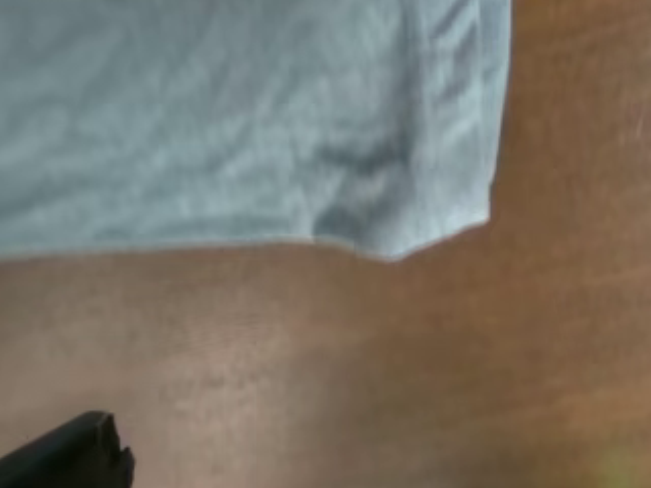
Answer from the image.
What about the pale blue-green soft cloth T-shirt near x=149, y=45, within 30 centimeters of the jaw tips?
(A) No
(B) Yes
B
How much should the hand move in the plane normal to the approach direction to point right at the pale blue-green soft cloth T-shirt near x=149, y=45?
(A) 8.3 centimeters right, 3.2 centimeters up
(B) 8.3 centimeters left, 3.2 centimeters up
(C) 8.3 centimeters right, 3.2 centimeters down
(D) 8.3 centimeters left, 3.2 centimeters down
B
